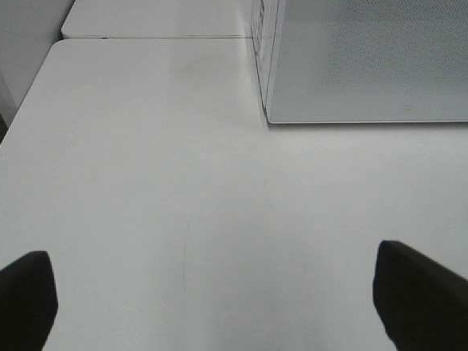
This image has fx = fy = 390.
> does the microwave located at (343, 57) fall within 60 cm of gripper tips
yes
